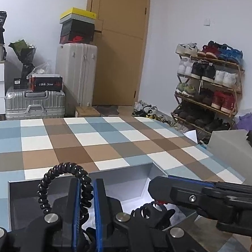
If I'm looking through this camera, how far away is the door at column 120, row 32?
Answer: The depth is 205.7 centimeters.
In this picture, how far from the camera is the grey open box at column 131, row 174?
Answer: 21.8 centimeters.
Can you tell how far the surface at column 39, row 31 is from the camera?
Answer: Maybe 149.8 centimeters.
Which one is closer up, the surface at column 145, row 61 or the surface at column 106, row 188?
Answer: The surface at column 106, row 188 is nearer.
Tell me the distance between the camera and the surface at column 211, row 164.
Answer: Around 41.4 centimeters.
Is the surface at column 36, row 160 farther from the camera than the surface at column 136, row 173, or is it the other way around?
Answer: Farther: the surface at column 36, row 160
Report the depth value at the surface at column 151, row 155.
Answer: Close to 39.1 centimeters.
